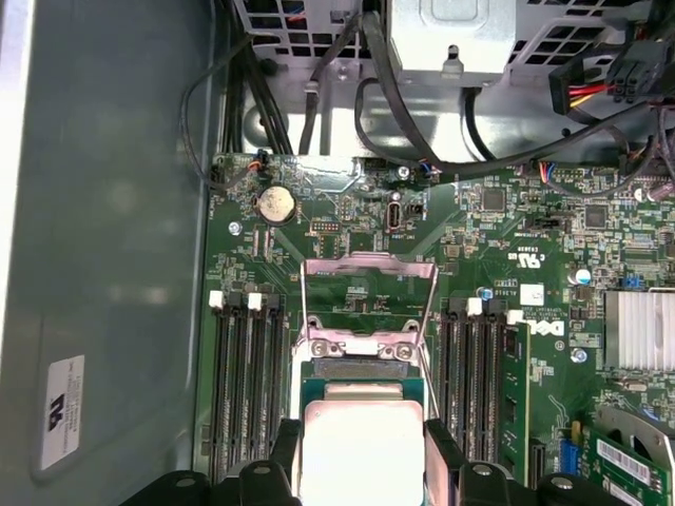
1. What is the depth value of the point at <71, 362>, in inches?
4.9 inches.
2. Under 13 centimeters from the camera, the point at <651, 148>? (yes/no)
No.
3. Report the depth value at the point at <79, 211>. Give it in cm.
12.2 centimeters.
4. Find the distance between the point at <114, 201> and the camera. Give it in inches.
5.6 inches.
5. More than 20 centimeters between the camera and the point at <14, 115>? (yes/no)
No.
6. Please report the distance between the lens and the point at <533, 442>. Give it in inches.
8.8 inches.
